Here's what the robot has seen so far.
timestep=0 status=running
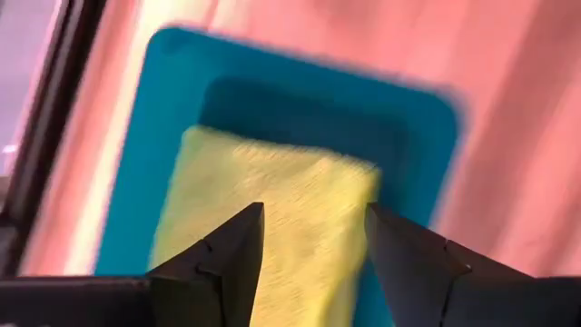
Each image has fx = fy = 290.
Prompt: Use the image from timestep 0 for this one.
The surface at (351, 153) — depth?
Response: 22.7 cm

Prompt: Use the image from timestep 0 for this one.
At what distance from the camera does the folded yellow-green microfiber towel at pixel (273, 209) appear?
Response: 21.8 cm

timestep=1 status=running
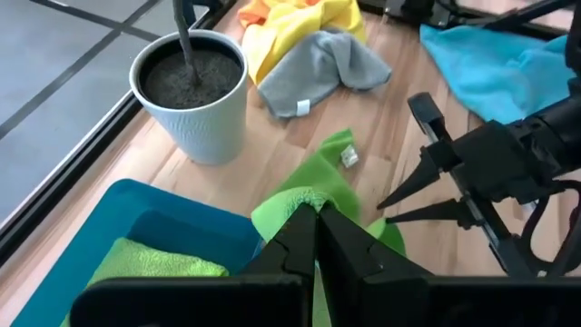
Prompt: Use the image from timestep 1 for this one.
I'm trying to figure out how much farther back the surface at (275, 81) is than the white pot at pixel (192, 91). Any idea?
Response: 12.3 cm

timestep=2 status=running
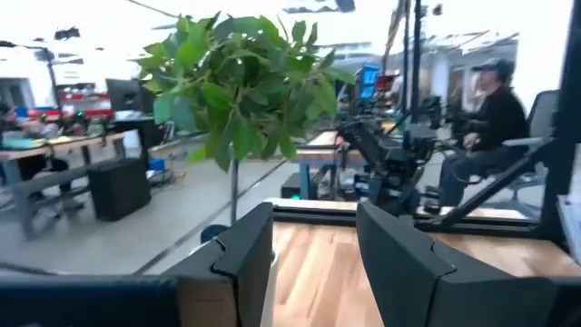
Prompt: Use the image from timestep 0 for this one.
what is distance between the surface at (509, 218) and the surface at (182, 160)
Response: 24.8 cm

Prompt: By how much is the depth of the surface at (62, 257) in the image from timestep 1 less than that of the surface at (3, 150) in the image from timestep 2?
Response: 217.2 cm

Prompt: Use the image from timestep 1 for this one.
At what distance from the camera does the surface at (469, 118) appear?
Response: 48.6 cm

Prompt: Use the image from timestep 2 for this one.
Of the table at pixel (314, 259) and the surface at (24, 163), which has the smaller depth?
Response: the table at pixel (314, 259)

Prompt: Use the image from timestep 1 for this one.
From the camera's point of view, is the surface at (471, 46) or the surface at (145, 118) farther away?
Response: the surface at (471, 46)

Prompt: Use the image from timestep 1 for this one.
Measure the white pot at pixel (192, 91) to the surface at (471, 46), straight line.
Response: 53.5 cm

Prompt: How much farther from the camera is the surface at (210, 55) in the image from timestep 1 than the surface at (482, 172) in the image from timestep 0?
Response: 15.9 cm

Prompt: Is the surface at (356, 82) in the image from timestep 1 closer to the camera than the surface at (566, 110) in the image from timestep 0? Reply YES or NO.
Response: NO

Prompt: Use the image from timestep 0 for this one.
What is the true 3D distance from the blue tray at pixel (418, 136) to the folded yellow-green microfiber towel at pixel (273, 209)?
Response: 11.7 cm

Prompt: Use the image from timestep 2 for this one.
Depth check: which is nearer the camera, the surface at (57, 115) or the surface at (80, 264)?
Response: the surface at (80, 264)

